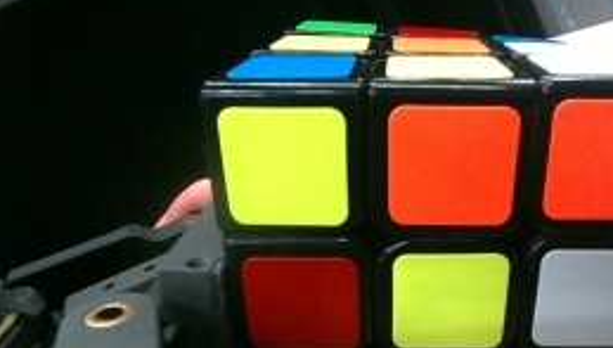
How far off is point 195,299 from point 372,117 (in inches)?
1.40

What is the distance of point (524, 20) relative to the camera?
1.367 m

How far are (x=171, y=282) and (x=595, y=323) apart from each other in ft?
0.201

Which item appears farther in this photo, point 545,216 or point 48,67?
point 48,67

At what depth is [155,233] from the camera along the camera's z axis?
0.498 ft

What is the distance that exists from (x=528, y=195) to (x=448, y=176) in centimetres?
1.1

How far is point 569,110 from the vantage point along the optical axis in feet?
0.196

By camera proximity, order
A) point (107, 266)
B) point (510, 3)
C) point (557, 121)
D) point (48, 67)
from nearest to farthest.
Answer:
point (557, 121)
point (107, 266)
point (48, 67)
point (510, 3)

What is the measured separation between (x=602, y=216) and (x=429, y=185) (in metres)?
0.024

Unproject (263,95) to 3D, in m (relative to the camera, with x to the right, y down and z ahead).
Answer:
(-0.005, -0.010, 0.066)

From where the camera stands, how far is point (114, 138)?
1070 mm

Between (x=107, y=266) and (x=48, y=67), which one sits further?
(x=48, y=67)

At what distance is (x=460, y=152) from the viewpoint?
6.4 centimetres

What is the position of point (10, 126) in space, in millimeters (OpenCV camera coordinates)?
(-510, -82, 977)

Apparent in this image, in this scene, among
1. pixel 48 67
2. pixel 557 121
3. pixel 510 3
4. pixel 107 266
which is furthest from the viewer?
pixel 510 3

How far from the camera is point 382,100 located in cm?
6.3

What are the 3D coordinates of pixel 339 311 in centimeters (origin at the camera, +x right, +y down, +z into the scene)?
(0.5, 2.0, 7.5)

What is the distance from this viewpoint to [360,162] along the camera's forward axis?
6.6 cm

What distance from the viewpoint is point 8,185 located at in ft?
3.178

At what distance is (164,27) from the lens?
1148mm

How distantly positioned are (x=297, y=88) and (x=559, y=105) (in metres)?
0.033

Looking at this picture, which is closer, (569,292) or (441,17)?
(569,292)

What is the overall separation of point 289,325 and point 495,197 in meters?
0.035
